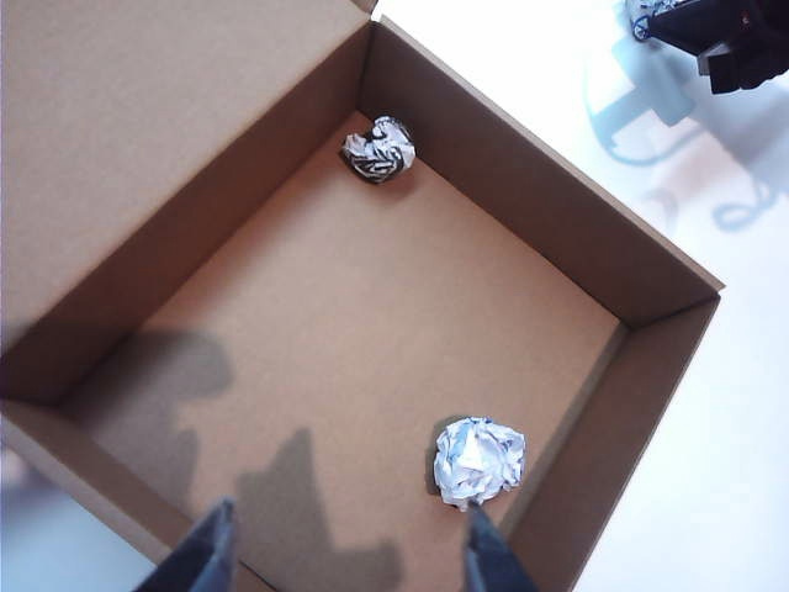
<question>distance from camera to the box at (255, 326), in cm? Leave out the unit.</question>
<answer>25.2</answer>
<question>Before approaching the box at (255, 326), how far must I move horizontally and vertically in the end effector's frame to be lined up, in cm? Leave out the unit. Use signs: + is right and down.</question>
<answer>-5.9, 5.4</answer>
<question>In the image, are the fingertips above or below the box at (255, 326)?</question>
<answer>below</answer>
